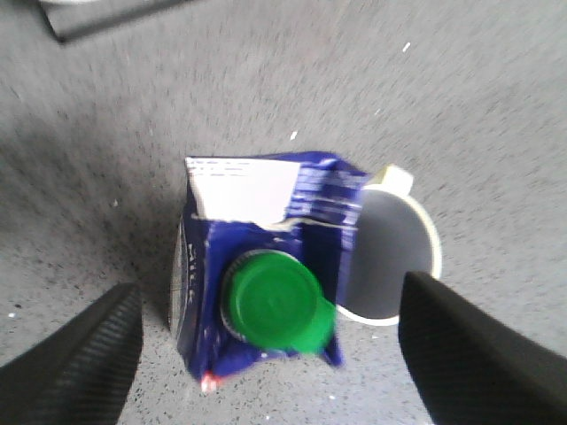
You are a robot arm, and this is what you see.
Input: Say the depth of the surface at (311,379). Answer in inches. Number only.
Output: 13.4
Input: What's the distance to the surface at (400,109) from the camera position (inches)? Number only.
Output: 16.5
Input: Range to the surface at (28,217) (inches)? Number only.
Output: 12.8
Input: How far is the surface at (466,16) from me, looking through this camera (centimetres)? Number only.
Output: 46.3
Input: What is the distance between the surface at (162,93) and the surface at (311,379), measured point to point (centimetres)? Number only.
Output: 26.4
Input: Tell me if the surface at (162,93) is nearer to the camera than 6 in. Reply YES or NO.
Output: NO
